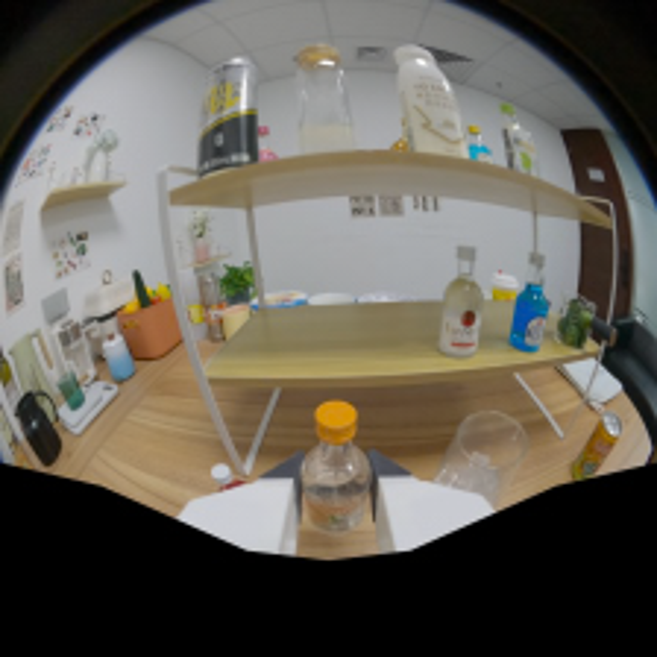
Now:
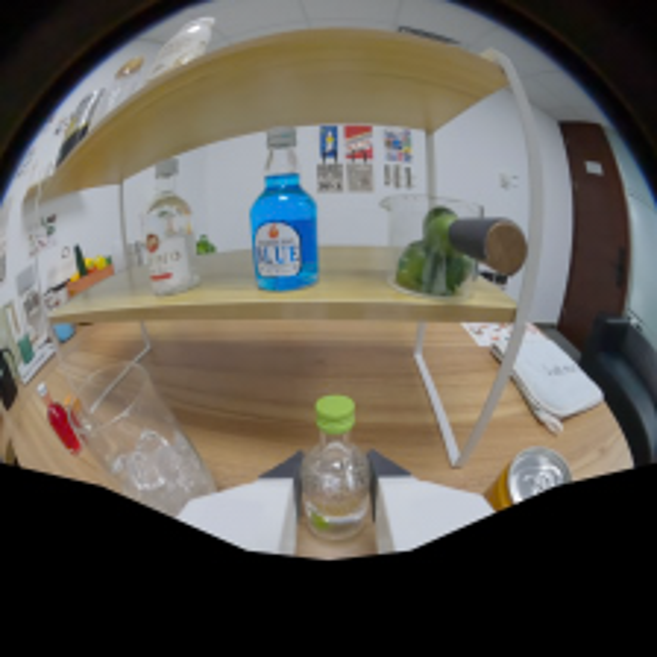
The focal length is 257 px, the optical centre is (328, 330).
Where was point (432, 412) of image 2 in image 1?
[539, 410]
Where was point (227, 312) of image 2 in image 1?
[519, 367]
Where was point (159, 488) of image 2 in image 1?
[507, 483]
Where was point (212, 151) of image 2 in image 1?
hidden
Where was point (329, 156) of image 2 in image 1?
hidden
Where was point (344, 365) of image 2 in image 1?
[477, 388]
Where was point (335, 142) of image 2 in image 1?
hidden
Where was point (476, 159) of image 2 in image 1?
hidden
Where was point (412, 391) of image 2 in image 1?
[525, 400]
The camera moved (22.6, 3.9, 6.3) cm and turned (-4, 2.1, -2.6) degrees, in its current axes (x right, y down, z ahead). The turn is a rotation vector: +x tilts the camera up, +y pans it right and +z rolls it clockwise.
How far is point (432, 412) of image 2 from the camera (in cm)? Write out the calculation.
Same point in image 1: (539, 410)
Lens distortion: too large to triangulate
Depth ~ 26.2 cm
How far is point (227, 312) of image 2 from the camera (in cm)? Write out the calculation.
Same point in image 1: (519, 367)
Lens distortion: too large to triangulate
Depth ~ 13.4 cm
